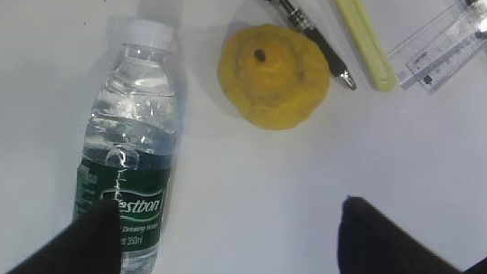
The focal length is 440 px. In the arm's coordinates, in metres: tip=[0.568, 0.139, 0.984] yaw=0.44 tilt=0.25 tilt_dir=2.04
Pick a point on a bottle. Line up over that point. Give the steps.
Bottle: at (128, 164)
Going straight down, the gripper lands at: (228, 122)
Gap right in the image: about -0.062 m
Gap up in the image: about -0.019 m
Image right, in the arm's axes = (cos(yaw), sin(yaw)) = (cos(0.44), sin(0.44)) = (0.905, 0.426)
Image up, in the arm's axes = (-sin(yaw), cos(yaw)) = (-0.426, 0.905)
Move = gap right * image right + gap up * image up = -0.062 * (0.905, 0.426) + (-0.019) * (-0.426, 0.905) = (-0.048, -0.044) m
Goal = tip + move = (0.568, 0.139) + (-0.048, -0.044) = (0.520, 0.095) m
Distance to move = sqrt((-0.048)^2 + (-0.044)^2) = 0.065 m
Lined up already (within 0.02 m)? 0.065 >= 0.02, so no
